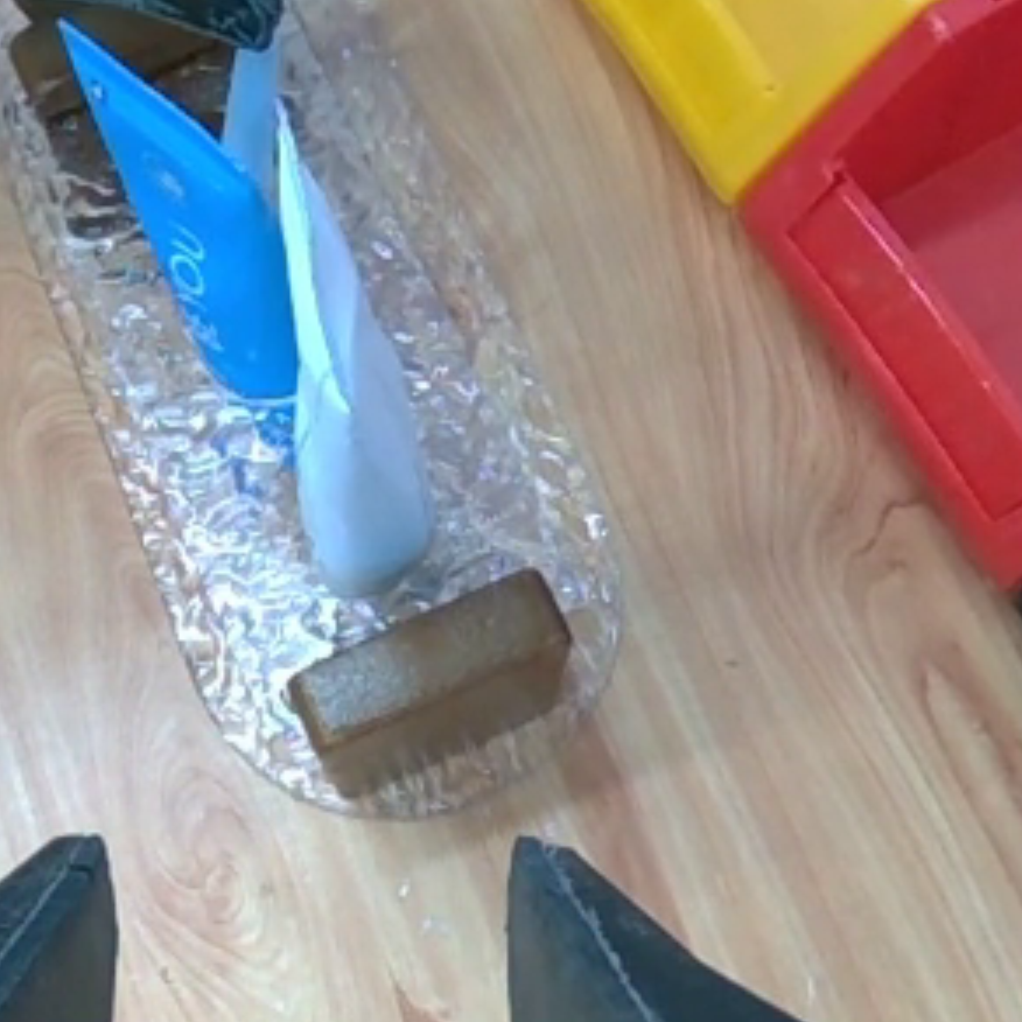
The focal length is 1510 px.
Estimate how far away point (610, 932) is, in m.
0.114
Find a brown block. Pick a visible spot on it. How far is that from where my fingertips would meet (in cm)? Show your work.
Where the fingertips would meet: at (249, 884), depth ≈ 14.9 cm
Brown block: at (442, 684), depth ≈ 31.4 cm
Forward = object depth - fingertip depth = 31.4 - 14.9 = 16.5 cm
Right of the fingertips ≈ 3.4 cm
Down from the fingertips ≈ -2.2 cm
Straight-line distance = sqrt(forward^2 + right^2 + down^2) = sqrt(16.5^2 + 3.4^2 + (-2.2)^2) = 17.0 cm
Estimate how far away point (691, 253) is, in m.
0.416
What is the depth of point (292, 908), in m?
0.390
